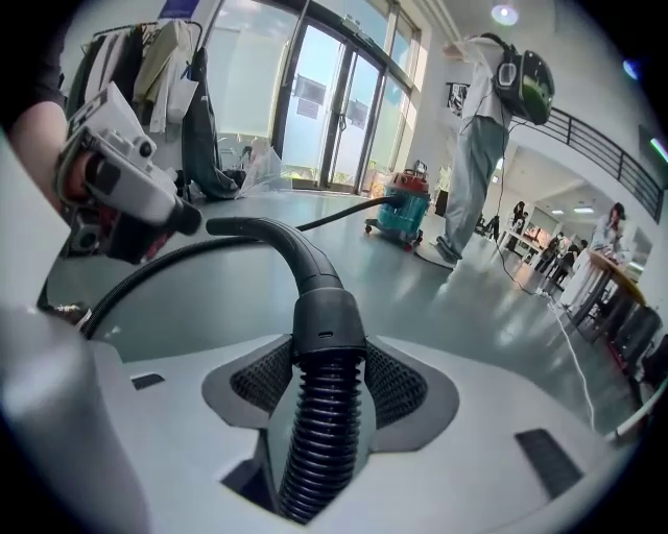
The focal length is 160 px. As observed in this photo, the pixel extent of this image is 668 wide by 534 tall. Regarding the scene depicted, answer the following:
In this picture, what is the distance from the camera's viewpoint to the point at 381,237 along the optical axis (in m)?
1.007

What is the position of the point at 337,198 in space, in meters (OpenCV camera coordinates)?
(0.097, -0.857, 1.967)

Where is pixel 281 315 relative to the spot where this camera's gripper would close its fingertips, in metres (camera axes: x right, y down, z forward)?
(-0.123, 0.083, 0.291)

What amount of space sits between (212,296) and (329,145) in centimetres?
236.1

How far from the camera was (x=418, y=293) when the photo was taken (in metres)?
0.582

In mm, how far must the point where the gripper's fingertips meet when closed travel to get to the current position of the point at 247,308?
366

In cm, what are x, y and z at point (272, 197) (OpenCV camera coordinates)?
(-56.4, -65.8, 143.9)

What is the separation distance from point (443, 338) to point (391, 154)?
3519 millimetres

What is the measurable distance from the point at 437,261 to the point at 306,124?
2119 millimetres

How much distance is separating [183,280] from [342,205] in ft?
5.116

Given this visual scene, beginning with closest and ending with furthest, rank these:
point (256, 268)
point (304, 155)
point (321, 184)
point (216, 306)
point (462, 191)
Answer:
point (216, 306)
point (256, 268)
point (462, 191)
point (304, 155)
point (321, 184)

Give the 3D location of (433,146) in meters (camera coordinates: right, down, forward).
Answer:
(2.564, -2.921, 2.949)

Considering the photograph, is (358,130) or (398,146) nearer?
(358,130)

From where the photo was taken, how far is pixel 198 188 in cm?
98.6

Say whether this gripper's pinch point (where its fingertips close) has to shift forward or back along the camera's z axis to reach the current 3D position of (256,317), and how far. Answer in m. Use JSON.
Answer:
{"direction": "forward", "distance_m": 0.270}

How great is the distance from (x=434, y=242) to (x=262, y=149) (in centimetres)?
203.3

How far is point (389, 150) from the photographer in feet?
8.704

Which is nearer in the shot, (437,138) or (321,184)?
(321,184)

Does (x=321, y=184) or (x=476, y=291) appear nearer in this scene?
(x=476, y=291)

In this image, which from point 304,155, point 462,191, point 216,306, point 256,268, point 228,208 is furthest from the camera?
point 304,155

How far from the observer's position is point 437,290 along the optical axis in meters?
0.624

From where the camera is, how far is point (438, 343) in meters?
0.393

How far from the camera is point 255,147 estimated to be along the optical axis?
56.86 inches

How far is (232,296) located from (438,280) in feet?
2.890

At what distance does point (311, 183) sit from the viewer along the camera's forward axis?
210.6 cm

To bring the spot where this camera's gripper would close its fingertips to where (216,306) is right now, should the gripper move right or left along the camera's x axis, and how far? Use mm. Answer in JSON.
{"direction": "left", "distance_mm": 303}

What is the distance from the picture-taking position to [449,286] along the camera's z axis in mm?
672
